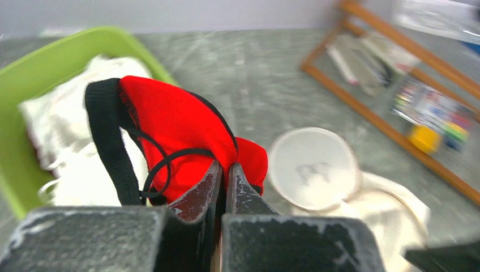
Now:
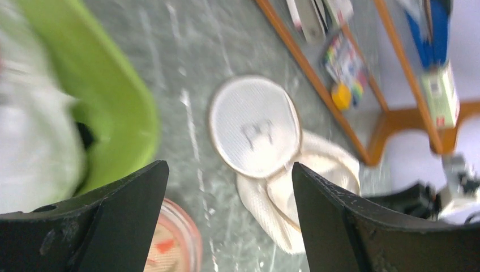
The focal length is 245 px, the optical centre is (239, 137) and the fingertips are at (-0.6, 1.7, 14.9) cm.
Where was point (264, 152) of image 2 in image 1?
[319, 188]
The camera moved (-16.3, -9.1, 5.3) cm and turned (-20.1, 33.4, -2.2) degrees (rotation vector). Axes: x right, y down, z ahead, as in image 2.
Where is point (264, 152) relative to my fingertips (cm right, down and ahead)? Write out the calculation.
In image 1: (319, 188)
Lens distortion: small
With the camera's turn undone = (319, 188) rotated by (20.1, -33.4, 2.2) degrees = (170, 99)
Disparity in x = 170 - 264 = -94 px
Pixels from centre = 170 - 239 = -69 px
Depth = (focal length * move right - pixels from centre * move ahead) / disparity = (245 * (-16.3) - (-69) * 5.3) / (-94) = (-3993.5 - (-365.7)) / (-94) = -3627.8 / (-94) = 38.6 cm
Right of the camera = (x - centre x) * depth / focal length = (264 - 239) * 38.6 / 245 = 3.9 cm
Down from the camera = (y - centre y) * depth / focal length = (152 - 137) * 38.6 / 245 = 2.4 cm
From the fingertips = (right, down, depth) - fingertips = (3.9, 2.4, 38.6) - (-0.6, 1.7, 14.9) = (4.5, 0.7, 23.7) cm
Would closing now pinch that exact spot? no
